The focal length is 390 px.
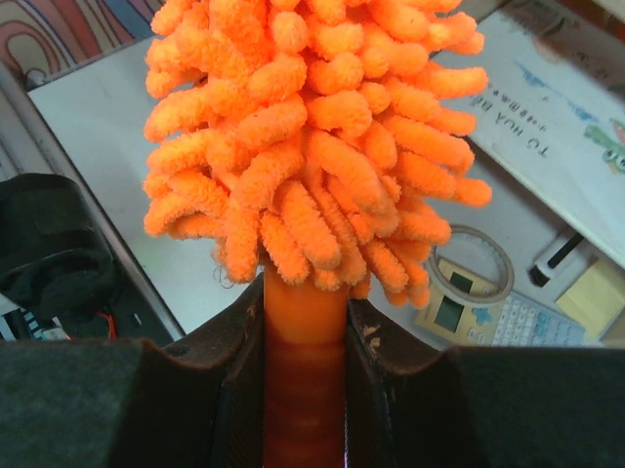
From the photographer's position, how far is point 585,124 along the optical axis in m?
0.321

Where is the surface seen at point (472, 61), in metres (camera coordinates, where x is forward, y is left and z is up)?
(0.339, -0.142, 0.156)

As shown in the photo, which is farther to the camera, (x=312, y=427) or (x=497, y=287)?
(x=497, y=287)

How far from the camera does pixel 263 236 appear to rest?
0.090 m

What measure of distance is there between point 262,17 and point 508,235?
426 millimetres

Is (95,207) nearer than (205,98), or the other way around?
(205,98)

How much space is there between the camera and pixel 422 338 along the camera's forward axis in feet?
1.261

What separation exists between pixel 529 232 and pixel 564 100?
160 mm

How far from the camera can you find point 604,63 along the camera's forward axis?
34.6 centimetres

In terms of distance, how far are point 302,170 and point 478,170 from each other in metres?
0.429

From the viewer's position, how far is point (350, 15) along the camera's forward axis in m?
0.090

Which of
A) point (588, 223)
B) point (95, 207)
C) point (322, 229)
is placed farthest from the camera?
point (95, 207)

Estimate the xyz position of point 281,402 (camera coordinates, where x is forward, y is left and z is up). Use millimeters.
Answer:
(103, 8, -44)

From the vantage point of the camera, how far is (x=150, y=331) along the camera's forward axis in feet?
1.179

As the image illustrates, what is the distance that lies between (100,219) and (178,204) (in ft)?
1.183

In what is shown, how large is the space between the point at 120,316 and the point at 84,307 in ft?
0.126

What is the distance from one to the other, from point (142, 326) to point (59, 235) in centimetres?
13.8

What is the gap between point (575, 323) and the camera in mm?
390

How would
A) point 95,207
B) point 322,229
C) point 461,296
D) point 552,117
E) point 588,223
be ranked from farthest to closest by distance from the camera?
1. point 95,207
2. point 461,296
3. point 552,117
4. point 588,223
5. point 322,229

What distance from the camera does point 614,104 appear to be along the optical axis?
1.081ft

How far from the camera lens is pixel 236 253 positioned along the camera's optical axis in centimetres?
8.7

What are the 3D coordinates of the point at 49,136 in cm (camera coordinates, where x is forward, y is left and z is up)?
(43.0, 29.4, 11.4)
